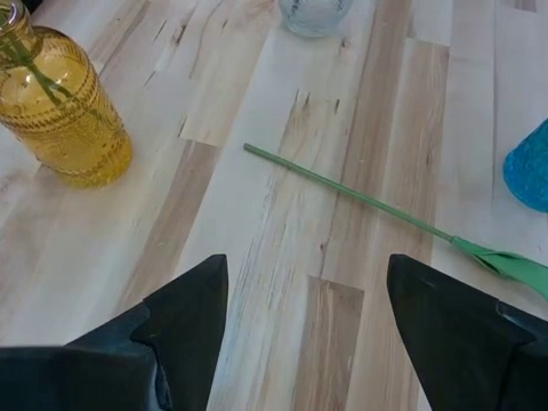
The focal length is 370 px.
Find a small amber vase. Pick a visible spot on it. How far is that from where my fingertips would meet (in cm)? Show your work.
Where the fingertips would meet: at (308, 273), depth ≈ 11.0 cm
Small amber vase: at (35, 85), depth ≈ 20.3 cm
Ahead = object depth − fingertip depth = 20.3 − 11.0 = 9.3 cm
Right of the fingertips ≈ -14.2 cm
Down from the fingertips ≈ -8.8 cm
Total distance = √(ahead² + right² + down²) = √(9.3² + (-14.2)² + (-8.8)²) = 19.1 cm
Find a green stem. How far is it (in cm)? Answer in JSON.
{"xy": [259, 152], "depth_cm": 29.9}
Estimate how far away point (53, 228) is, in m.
0.266
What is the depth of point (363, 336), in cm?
24.6
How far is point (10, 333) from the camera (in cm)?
23.6
